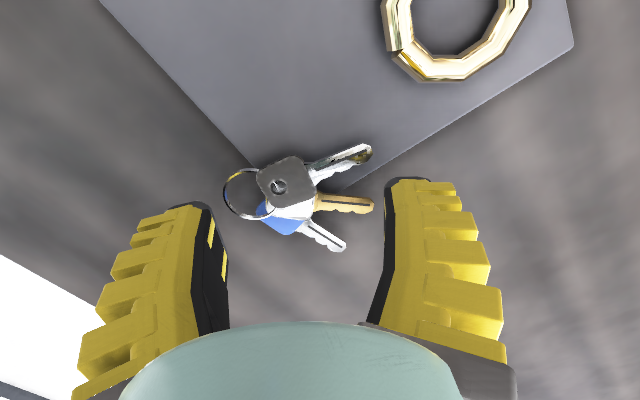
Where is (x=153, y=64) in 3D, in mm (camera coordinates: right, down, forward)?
(-66, -53, 116)

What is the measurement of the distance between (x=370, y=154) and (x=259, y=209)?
58 mm

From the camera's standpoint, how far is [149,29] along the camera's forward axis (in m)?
0.101

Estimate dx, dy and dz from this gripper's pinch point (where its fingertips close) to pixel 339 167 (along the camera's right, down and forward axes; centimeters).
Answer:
(1.6, -2.7, 0.7)

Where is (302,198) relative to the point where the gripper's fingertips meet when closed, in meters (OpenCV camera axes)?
(0.000, -0.014, 0.014)

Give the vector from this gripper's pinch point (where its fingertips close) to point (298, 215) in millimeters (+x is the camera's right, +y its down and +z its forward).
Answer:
(-3, -6, 22)

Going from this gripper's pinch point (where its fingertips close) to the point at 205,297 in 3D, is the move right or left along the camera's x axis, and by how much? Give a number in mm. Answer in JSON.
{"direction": "left", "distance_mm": 23}

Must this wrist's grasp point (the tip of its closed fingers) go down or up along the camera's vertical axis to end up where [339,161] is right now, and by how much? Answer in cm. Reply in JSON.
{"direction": "up", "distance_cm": 3.0}

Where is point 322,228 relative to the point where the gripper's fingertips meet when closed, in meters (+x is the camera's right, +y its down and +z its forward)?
(0.009, 0.001, 0.030)

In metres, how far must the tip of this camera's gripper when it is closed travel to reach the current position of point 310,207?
0.022

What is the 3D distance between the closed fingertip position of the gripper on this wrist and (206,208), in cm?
3.8

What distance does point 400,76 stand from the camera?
112 millimetres

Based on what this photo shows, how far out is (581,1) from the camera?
0.110 meters

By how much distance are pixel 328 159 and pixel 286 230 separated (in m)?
0.045

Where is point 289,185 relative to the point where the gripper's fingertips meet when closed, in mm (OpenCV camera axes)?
(-6, -20, 11)

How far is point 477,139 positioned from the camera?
0.453ft

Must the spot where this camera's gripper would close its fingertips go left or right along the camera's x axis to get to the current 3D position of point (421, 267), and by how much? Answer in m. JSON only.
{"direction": "right", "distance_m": 0.033}

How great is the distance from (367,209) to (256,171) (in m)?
0.054

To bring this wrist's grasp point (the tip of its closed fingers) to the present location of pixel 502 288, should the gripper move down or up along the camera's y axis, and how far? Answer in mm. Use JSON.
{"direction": "down", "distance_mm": 45}

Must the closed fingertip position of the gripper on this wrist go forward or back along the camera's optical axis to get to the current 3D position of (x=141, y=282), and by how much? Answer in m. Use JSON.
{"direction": "back", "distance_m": 0.038}
